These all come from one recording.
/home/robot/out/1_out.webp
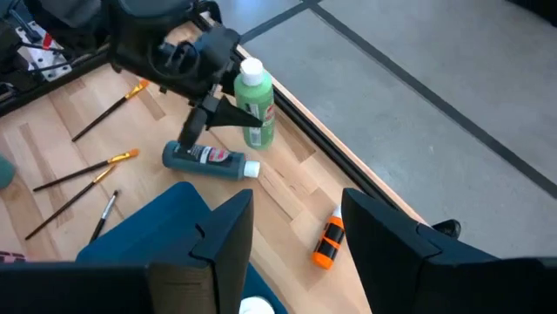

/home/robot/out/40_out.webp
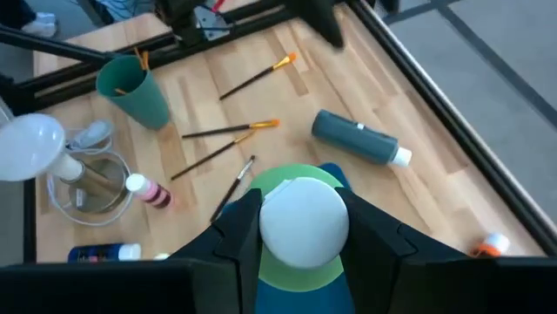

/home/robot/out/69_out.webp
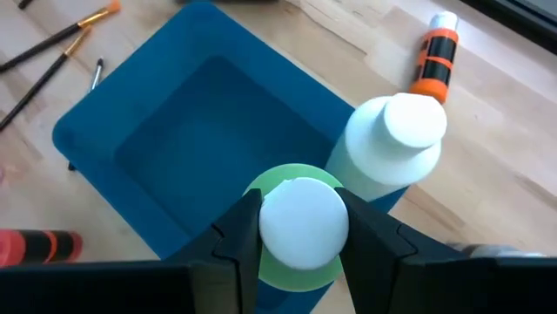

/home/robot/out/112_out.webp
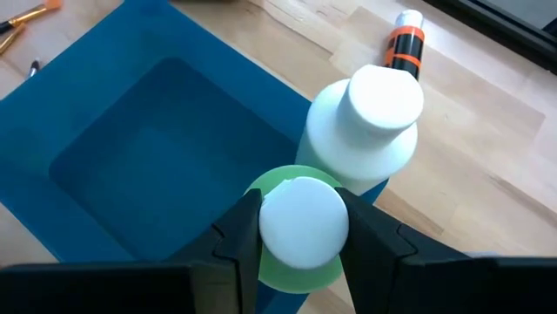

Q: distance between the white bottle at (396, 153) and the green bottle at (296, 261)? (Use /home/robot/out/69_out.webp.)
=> 7.8 cm.
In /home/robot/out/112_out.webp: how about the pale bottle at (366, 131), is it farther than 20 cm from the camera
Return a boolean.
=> False
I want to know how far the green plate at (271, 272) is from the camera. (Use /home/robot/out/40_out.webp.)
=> 10.4 cm.
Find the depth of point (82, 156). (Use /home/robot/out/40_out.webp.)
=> 52.2 cm.
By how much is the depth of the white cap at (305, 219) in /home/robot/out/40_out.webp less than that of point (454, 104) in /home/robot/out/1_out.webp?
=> 156.3 cm.
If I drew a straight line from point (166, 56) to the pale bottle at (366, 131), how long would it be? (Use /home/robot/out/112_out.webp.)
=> 25.8 cm.
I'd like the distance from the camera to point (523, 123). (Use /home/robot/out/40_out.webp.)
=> 141.7 cm.
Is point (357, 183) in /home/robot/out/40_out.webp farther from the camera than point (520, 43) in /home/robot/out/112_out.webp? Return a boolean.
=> True
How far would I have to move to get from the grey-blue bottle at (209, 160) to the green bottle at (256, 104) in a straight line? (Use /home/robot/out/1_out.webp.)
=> 15.2 cm.
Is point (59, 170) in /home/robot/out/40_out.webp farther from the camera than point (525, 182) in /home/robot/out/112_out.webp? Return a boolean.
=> True
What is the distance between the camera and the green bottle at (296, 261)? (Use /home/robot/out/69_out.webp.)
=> 8.1 cm.
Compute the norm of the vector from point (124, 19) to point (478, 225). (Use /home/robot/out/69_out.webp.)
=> 45.1 cm.
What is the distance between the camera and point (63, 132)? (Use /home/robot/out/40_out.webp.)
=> 37.3 cm.
